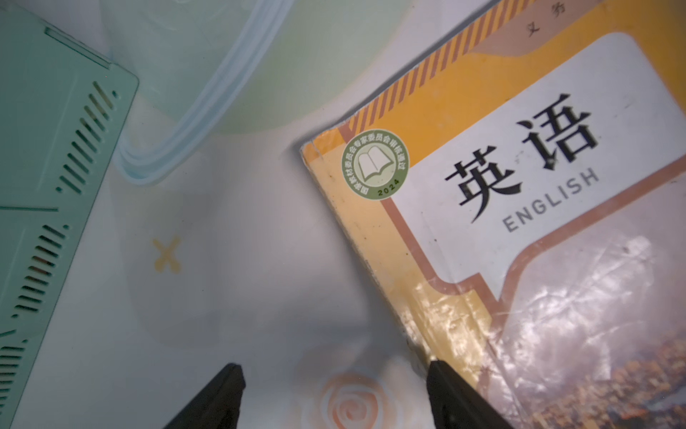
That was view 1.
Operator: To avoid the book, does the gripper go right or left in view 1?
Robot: Left
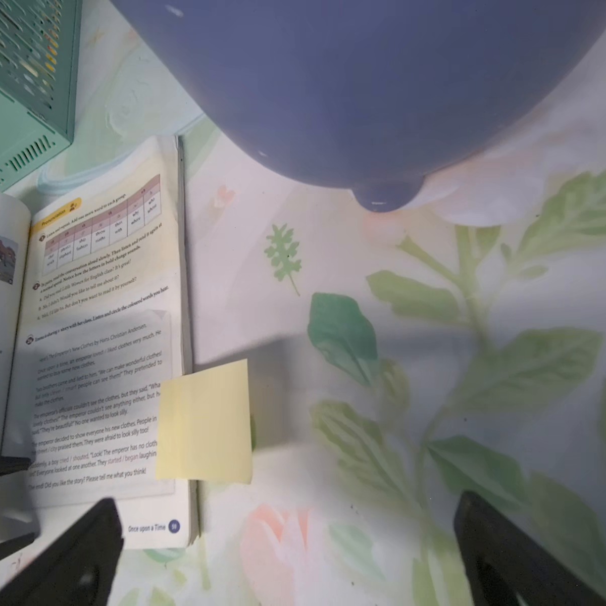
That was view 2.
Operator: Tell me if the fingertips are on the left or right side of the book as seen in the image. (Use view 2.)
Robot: Right
